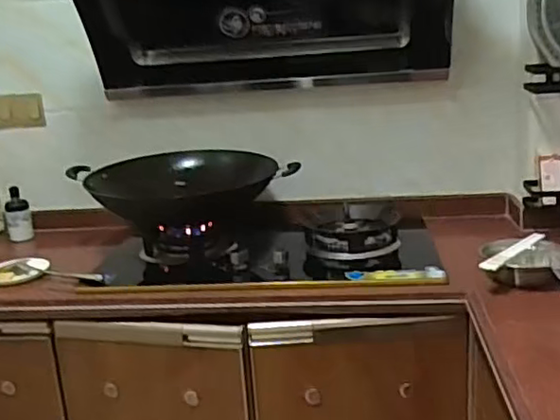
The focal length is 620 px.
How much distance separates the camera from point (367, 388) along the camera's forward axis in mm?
1276

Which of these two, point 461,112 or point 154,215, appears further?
point 461,112

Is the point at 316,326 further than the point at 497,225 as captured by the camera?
No

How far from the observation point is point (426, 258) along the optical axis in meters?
1.428

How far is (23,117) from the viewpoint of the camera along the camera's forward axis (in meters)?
1.777

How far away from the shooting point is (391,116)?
1.729 m

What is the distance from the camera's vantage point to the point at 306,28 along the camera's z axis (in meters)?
1.520

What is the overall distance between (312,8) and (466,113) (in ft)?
1.895

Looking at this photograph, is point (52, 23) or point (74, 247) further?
point (74, 247)

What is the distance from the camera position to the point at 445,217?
1.608m

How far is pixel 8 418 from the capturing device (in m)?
1.772

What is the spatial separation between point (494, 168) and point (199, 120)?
0.840 meters

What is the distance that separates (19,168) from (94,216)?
0.241 meters

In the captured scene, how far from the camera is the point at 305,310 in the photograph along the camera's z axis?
1.238 m

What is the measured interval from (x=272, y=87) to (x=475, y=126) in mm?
588

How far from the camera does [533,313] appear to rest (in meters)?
1.130

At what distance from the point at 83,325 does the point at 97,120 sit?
0.627 m

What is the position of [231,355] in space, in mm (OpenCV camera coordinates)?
(-106, 318, 1365)

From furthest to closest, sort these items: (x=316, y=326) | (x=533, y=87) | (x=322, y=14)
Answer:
(x=322, y=14) → (x=533, y=87) → (x=316, y=326)

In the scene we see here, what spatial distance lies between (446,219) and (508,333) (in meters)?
0.548

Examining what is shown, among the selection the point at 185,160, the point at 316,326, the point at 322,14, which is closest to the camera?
the point at 316,326

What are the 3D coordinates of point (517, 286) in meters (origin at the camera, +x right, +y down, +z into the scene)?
(0.460, 0.147, 1.200)

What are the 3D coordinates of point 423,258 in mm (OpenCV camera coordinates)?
(331, 113, 1436)
